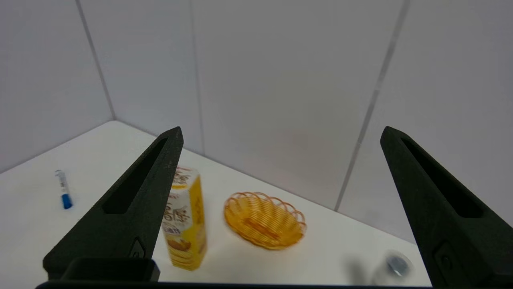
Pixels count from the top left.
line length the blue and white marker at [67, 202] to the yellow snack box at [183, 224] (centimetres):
37.3
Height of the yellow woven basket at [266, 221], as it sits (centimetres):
4.8
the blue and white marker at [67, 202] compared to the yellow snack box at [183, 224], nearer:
yellow snack box
